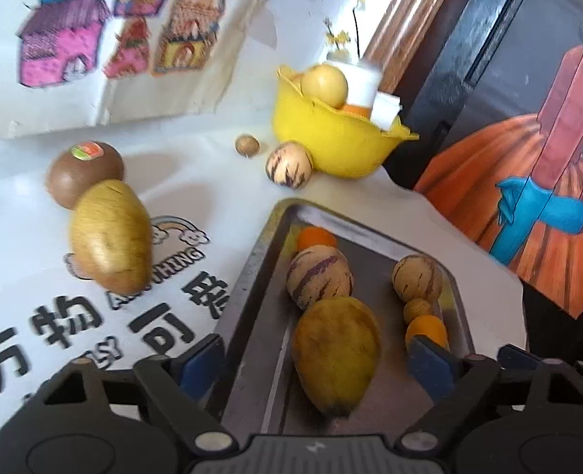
1. Point (417, 230) vs point (59, 386): how much deeper into the scene is the first? No need to be exact. Say it as you would aloud.
thirty-nine centimetres
2. Point (248, 49) vs point (71, 354): how much deeper into the scene is the first? No need to be exact. Say it as you would aloud.
twenty-six centimetres
3. Point (532, 12) vs point (185, 76): how much deeper into the scene is the first? No need to be exact. Say it as you would aloud.
seventeen centimetres
4. Tell me the distance between the camera and point (278, 53). No need to be exact. Say it as you would aloud.
forty-six centimetres
5. I need the actual distance from point (185, 76) to point (532, 12), not the on-screen one. No need to be exact. Say it as you would aloud.
seventy-three centimetres
